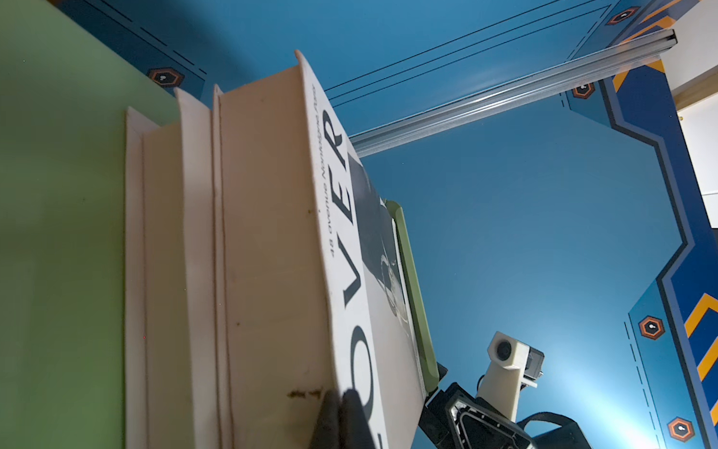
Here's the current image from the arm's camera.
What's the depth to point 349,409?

Somewhere near 3 inches.

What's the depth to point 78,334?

Somewhere near 4 inches.

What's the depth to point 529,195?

Somewhere near 30 inches.

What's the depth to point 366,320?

Somewhere near 5 inches.

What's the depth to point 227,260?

Somewhere near 4 inches.

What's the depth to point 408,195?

Somewhere near 32 inches.

